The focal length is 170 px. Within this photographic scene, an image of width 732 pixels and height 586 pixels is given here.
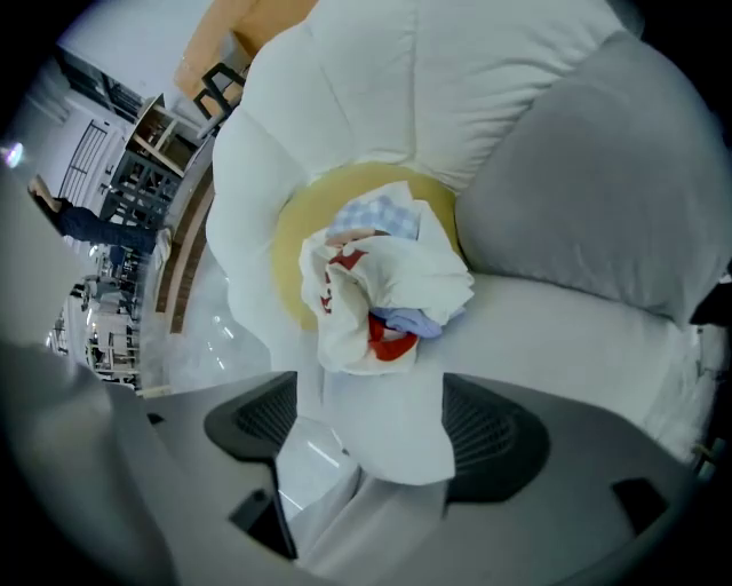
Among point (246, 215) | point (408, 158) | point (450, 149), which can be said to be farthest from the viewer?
point (246, 215)

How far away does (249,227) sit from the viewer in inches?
11.43

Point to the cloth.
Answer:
(383, 287)

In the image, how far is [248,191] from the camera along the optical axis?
267 millimetres

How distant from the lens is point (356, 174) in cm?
26.5

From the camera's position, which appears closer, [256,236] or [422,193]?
[422,193]

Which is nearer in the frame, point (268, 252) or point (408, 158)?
point (408, 158)

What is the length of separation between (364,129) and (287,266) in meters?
0.26

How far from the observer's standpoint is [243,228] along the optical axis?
287 millimetres

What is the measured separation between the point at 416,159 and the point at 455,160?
6.0 cm

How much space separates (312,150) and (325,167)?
4.1cm

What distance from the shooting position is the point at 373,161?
0.26 m

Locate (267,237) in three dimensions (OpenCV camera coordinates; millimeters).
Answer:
(-200, -104, 308)

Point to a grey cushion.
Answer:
(572, 196)

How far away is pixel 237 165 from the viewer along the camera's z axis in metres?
0.24

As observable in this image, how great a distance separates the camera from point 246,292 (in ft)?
1.05

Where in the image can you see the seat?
(538, 333)

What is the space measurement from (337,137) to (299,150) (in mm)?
79

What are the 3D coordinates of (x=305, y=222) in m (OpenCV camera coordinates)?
(-0.104, -0.114, 0.273)

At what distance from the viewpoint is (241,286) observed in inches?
12.64
